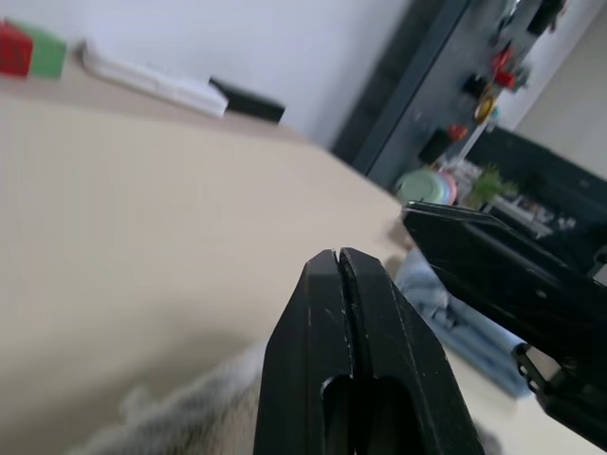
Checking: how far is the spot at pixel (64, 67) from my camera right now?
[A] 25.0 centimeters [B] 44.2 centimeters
[B] 44.2 centimeters
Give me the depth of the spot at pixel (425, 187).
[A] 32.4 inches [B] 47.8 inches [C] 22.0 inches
[B] 47.8 inches
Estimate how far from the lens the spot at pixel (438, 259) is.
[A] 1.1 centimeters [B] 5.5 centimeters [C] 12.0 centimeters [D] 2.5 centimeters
[C] 12.0 centimeters
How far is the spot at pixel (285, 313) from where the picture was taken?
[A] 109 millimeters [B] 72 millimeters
[B] 72 millimeters
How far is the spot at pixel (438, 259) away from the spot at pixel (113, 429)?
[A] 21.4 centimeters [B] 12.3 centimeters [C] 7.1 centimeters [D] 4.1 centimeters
[B] 12.3 centimeters
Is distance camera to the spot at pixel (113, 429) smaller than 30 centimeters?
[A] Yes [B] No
[A] Yes
